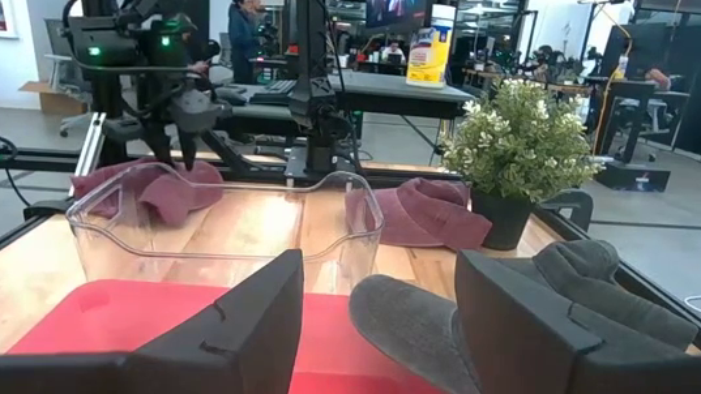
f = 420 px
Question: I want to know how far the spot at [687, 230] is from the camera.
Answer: 300.9 centimetres

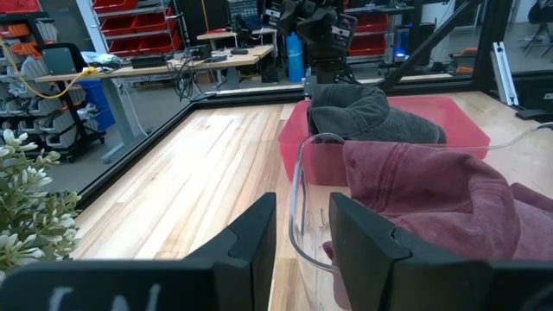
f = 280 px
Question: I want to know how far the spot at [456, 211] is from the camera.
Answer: 20.4 centimetres

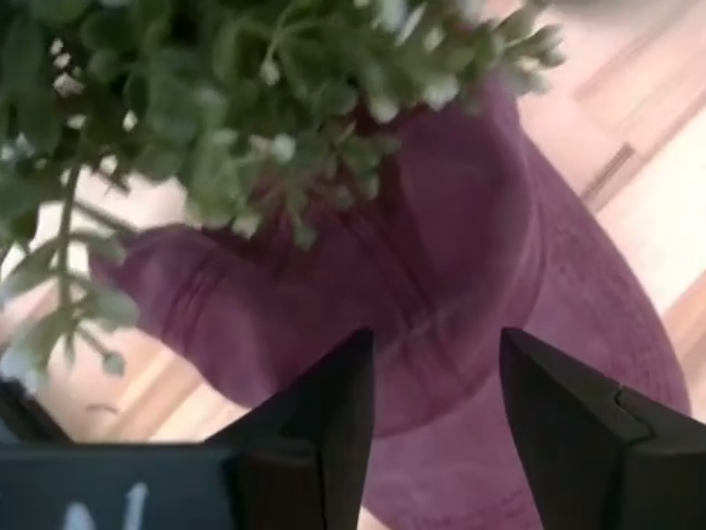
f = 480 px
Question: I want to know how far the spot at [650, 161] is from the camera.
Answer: 17.6 centimetres

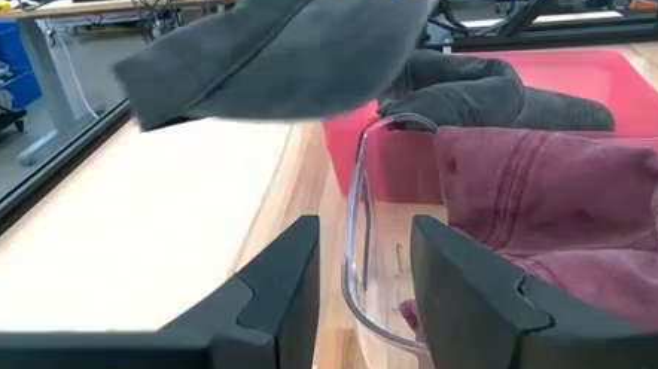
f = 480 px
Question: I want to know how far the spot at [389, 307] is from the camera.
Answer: 29.9 centimetres

